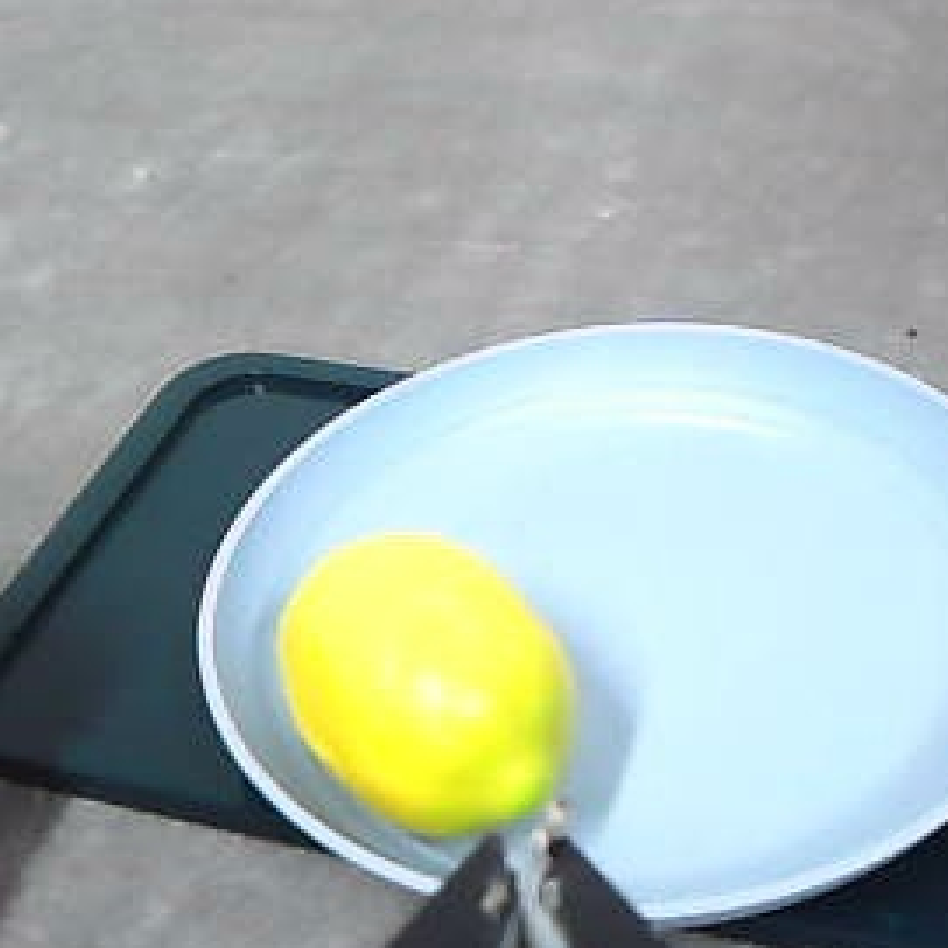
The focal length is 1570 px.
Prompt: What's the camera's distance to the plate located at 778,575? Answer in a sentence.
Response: From the lens, the plate located at 778,575 is about 38.7 cm away.

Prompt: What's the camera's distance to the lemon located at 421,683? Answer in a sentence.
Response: From the lens, the lemon located at 421,683 is about 30.6 cm away.

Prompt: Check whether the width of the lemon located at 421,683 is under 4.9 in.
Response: Yes.

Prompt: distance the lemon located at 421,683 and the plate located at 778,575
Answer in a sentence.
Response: The estimated distance from the plate located at 778,575 to the lemon located at 421,683 is 11.7 cm.

